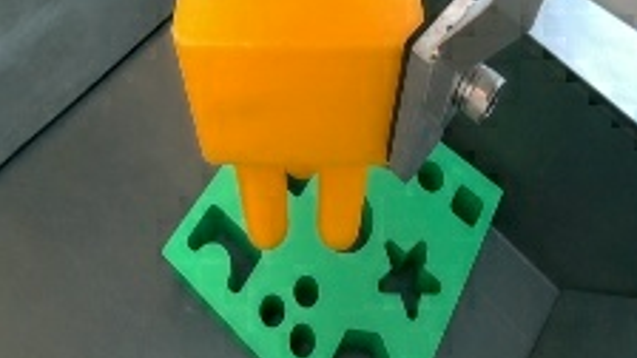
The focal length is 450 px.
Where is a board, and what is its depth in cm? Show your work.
Pixel: (336, 285)
Endpoints: (187, 217), (446, 328)
Size in pixels = √((446 − 187)² + (328 − 217)²) = 282 px
Actual size ≈ 24.0 cm
Depth = focal length × actual size / size in pixels = 450 × 24.0 / 282 = 38.3 cm
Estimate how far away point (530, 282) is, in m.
0.447
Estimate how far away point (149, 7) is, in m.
0.549
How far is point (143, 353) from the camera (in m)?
0.409
